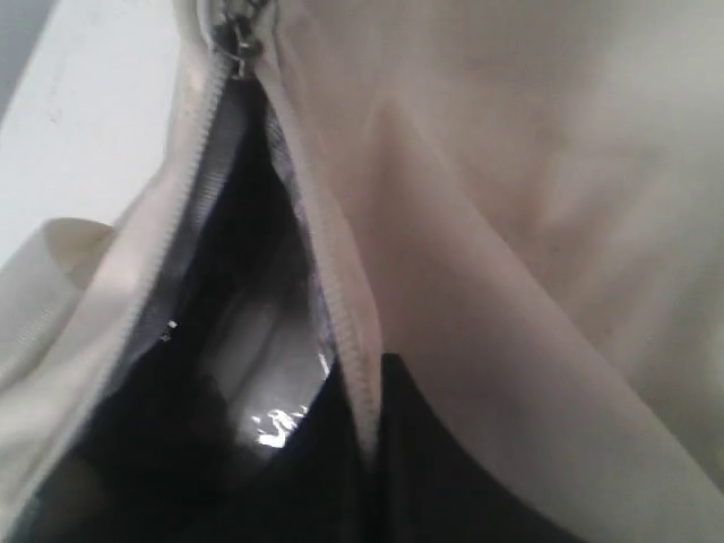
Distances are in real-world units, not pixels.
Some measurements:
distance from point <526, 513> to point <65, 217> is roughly 34.8 cm
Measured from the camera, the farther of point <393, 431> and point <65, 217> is point <65, 217>.
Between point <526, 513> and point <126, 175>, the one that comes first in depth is point <526, 513>.
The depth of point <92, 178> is 34.7 cm.
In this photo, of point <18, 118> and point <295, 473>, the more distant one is point <18, 118>.
